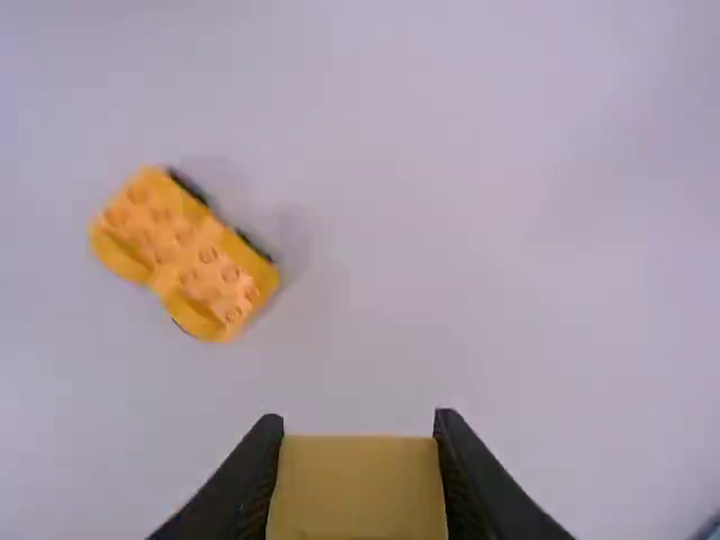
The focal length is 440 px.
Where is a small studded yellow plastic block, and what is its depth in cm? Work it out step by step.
Pixel: (155, 235)
Endpoints: (114, 198), (249, 316)
Size in the image = √((249 − 114)² + (316 − 198)²) = 179 px
Physical size ≈ 9.3 cm
Depth = focal length × physical size ÷ size in the image = 440 × 9.3 ÷ 179 = 22.9 cm
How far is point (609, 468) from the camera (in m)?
0.31
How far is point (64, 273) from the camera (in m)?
0.25
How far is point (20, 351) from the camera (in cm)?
24.8
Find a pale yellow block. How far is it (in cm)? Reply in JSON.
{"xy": [366, 488], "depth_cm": 8.3}
